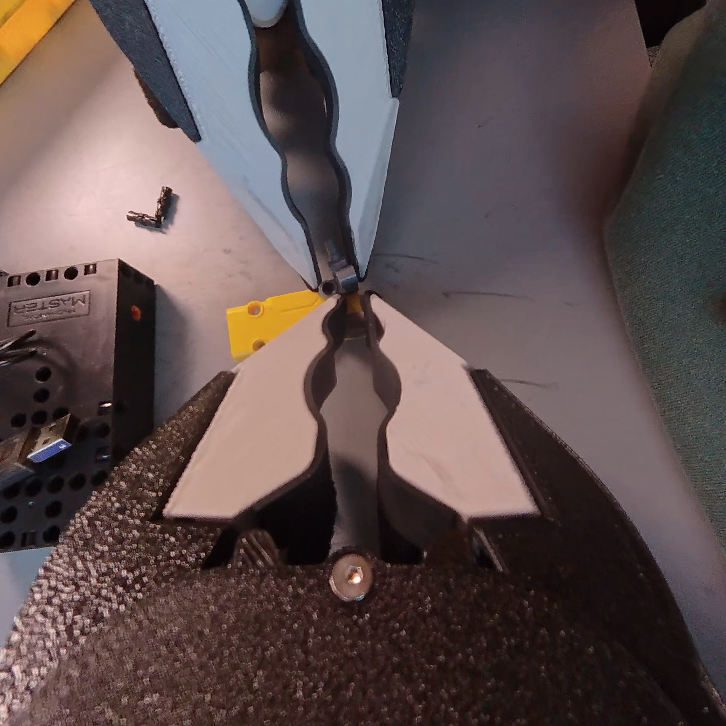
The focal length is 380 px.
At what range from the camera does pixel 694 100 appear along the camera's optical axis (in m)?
0.11

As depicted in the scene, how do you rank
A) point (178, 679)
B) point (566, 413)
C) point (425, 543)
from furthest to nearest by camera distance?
1. point (566, 413)
2. point (425, 543)
3. point (178, 679)

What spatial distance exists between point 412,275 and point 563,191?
79mm

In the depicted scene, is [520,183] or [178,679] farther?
[520,183]

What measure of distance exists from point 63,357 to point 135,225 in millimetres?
76

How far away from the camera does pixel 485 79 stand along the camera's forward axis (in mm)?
179

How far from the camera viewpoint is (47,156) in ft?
0.63

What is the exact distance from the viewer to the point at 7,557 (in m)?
0.16

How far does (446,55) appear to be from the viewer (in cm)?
18.4

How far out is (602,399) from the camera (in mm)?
148

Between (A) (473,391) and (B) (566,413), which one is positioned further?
(B) (566,413)

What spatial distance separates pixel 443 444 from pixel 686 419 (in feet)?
0.36

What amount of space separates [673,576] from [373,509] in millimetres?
106

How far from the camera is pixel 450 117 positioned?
177 mm

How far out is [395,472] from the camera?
7.3 centimetres

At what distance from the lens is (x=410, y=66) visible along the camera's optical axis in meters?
0.18

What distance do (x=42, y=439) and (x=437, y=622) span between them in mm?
141

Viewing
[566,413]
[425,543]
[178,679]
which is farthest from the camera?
[566,413]

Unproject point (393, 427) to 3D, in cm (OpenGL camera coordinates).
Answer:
(0.7, -1.3, -8.2)

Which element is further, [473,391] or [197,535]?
[473,391]

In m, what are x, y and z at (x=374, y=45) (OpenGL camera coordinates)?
(0.004, 0.098, -0.109)

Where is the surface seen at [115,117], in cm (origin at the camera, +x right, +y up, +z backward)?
(-13.3, 13.3, -19.4)

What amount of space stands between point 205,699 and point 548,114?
230mm
